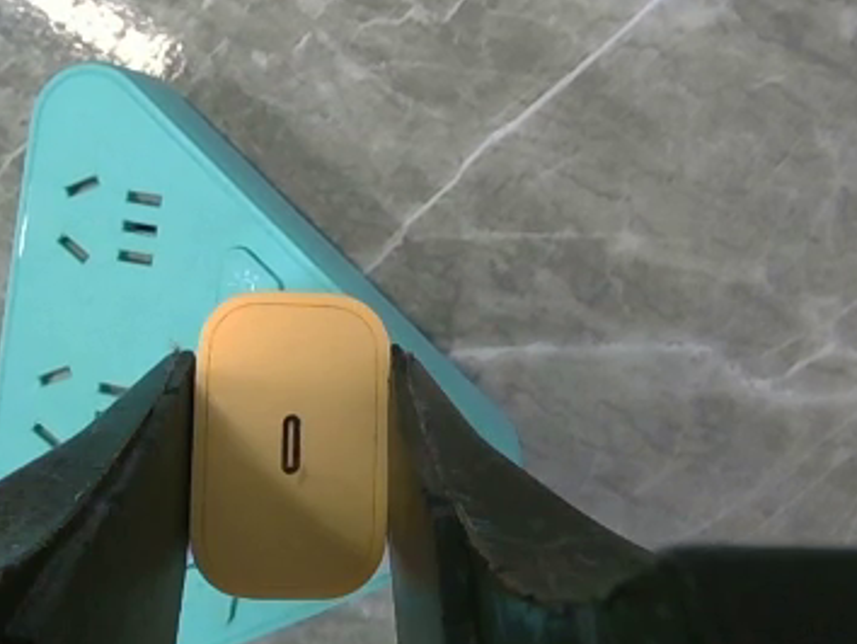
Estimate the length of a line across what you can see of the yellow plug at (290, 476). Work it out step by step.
Actual span: about 4.2 cm
Opposite edges: (290, 294), (290, 596)
Span in the image = 596 - 294 = 302 px
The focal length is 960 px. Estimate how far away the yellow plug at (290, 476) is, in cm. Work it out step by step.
Distance = focal length * actual span / span in the image = 960 * 4.2 / 302 = 13.4 cm
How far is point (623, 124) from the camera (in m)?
0.239
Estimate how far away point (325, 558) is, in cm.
13.3
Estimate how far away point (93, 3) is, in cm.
23.3
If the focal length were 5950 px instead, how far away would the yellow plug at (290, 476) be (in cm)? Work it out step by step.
Distance = focal length * actual span / span in the image = 5950 * 4.2 / 302 = 82.7 cm
